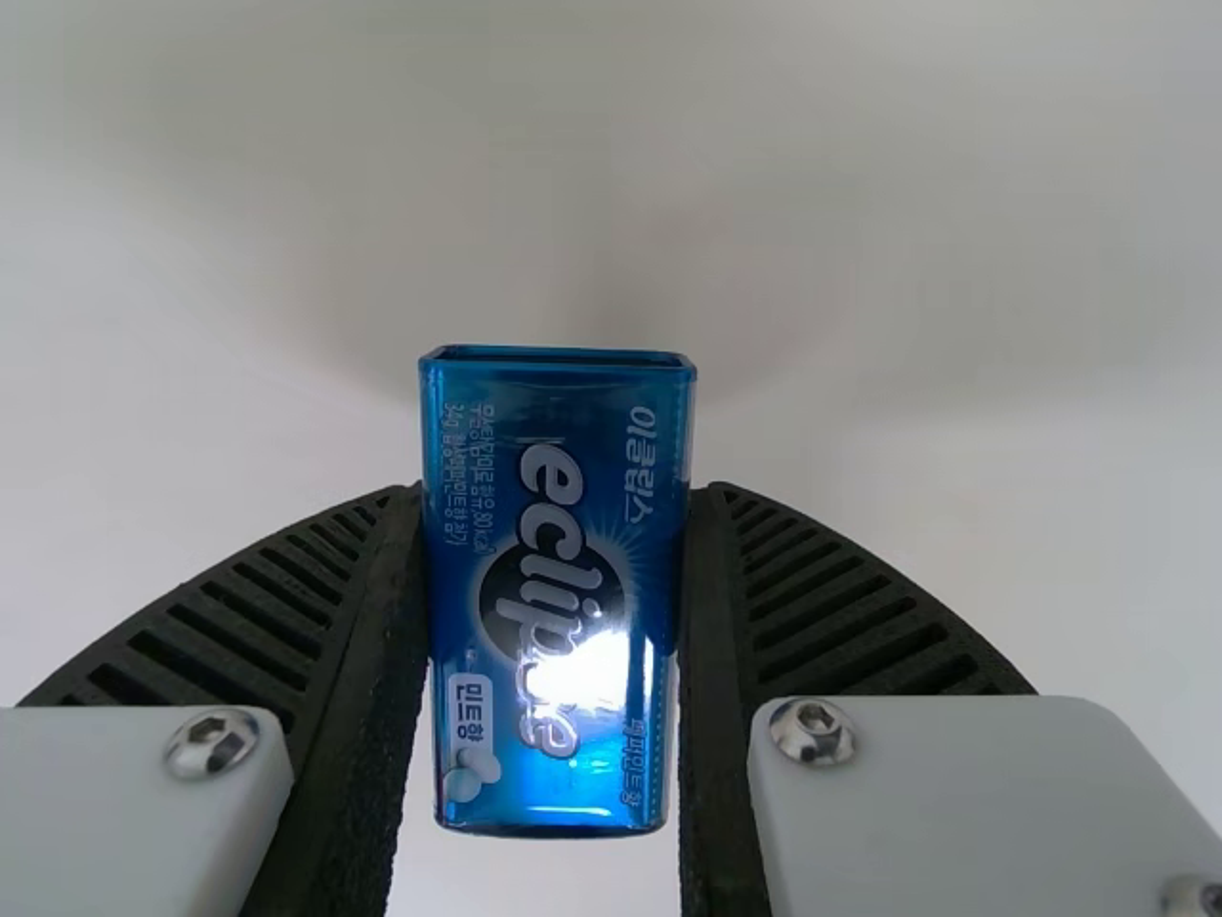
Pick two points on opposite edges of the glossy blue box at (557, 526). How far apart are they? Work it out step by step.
Physical span: about 7.2 cm
Opposite edges: (557, 350), (557, 833)
Apparent span = 833 - 350 = 483 px
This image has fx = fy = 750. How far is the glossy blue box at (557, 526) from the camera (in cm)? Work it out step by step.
Distance from the camera = focal length * physical span / apparent span = 750 * 7.2 / 483 = 11.2 cm
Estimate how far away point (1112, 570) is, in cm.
18.2
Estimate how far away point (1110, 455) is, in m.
0.175
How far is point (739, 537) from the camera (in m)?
0.102
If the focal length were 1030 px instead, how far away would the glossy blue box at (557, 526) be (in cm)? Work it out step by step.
Distance from the camera = focal length * physical span / apparent span = 1030 * 7.2 / 483 = 15.4 cm
